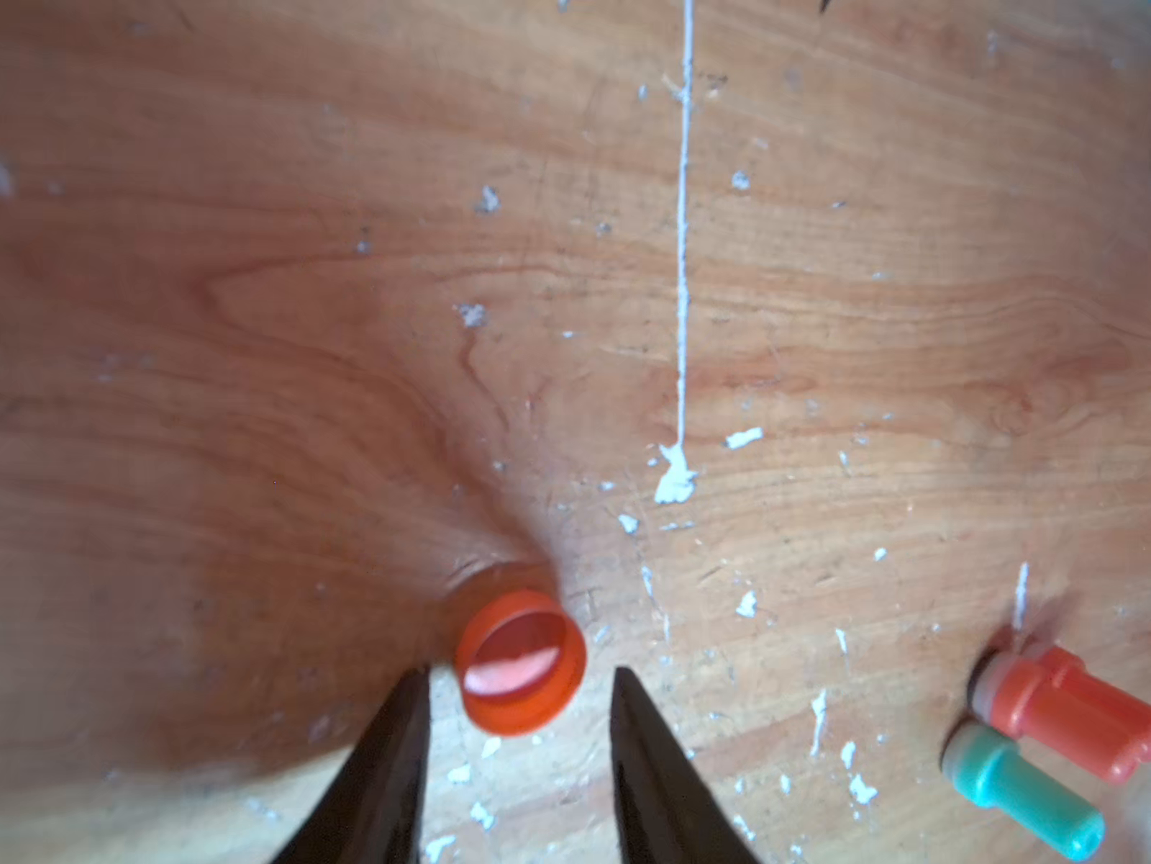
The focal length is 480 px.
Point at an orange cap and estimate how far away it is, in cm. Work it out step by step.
Location: (520, 619)
Edge pixels: (465, 709), (569, 617)
Span in the image = sqrt((569 - 465)^2 + (709 - 617)^2) = 139 px
Physical span: about 2.7 cm
Depth = focal length * physical span / span in the image = 480 * 2.7 / 139 = 9.3 cm
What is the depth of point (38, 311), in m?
0.065
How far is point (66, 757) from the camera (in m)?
0.076
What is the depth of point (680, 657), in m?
0.123
